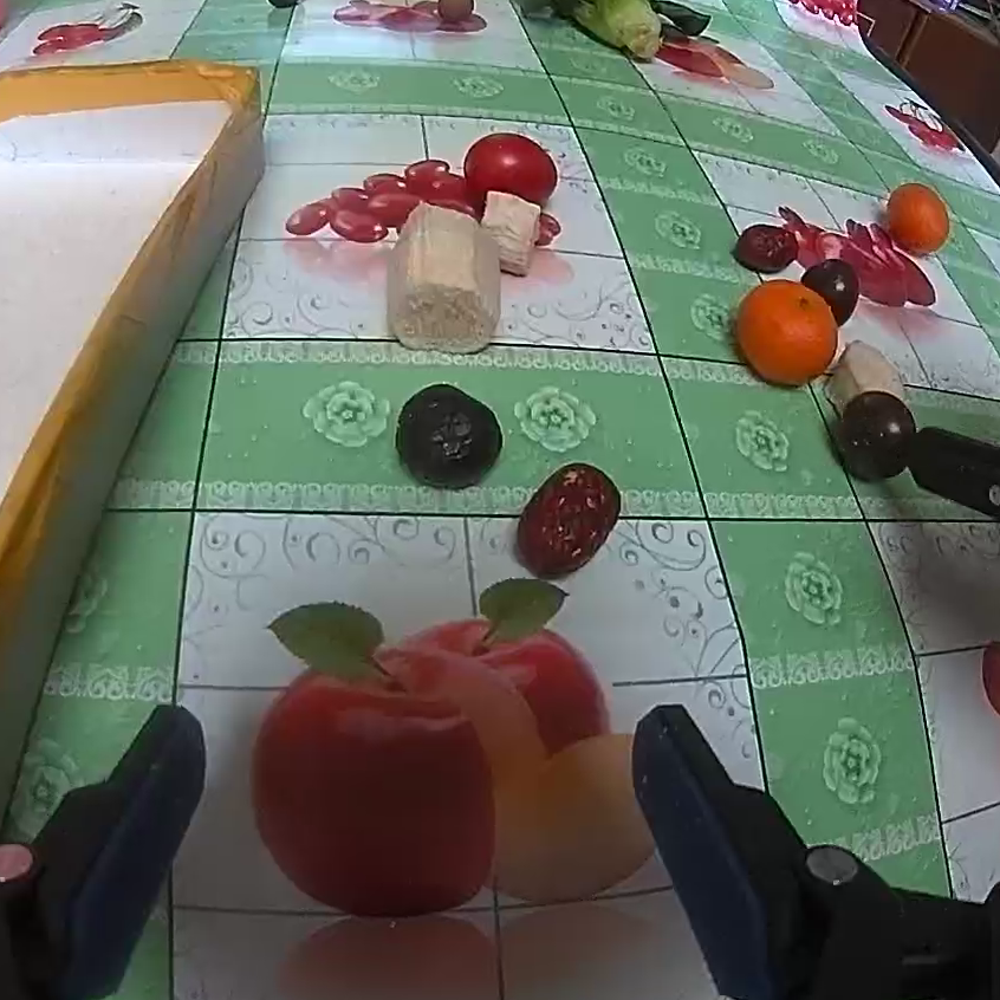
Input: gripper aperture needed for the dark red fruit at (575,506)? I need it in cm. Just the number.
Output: 2.0
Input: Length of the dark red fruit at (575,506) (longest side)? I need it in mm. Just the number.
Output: 29
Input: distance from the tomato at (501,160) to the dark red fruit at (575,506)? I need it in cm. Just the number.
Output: 13.4
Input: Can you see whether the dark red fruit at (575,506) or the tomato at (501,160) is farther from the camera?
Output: tomato
